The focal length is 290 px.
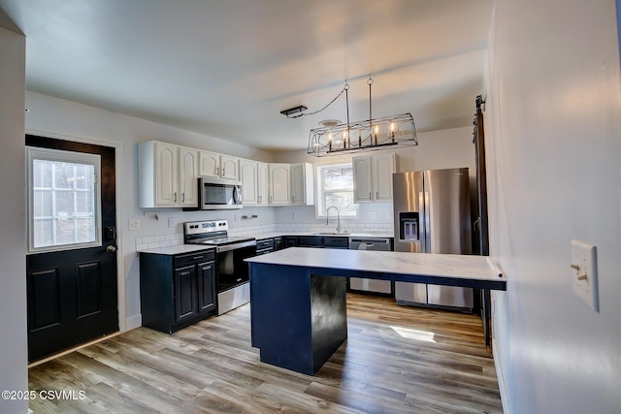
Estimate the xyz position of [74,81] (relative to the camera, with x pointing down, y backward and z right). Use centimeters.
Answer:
(-106, -250, -201)

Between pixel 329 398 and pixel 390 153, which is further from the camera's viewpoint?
pixel 390 153

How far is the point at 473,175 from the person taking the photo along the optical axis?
409 centimetres

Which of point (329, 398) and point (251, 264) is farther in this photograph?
point (251, 264)

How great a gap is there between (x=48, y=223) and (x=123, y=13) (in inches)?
85.5

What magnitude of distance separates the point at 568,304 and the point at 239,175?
4.22m

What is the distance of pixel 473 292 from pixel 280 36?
353cm

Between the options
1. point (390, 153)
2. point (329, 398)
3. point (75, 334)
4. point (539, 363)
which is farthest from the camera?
point (390, 153)

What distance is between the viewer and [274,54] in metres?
2.16

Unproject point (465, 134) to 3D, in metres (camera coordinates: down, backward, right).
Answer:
(-1.04, -4.21, 2.21)

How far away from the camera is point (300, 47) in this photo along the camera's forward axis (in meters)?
2.06

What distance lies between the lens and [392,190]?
4285 millimetres

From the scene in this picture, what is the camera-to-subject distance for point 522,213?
3.87ft

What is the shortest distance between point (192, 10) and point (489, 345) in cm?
349

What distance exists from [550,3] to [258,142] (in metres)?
4.37

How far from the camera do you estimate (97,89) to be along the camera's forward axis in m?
2.66

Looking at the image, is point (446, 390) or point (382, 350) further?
point (382, 350)

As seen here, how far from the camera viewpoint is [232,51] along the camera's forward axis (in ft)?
6.92

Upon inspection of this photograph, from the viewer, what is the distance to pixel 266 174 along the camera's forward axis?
5059 mm

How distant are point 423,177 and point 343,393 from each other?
273 centimetres

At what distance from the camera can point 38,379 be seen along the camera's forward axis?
2377mm

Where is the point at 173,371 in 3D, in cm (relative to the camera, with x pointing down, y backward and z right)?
(137, -245, -114)

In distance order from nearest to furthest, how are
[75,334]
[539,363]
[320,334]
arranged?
[539,363] < [320,334] < [75,334]
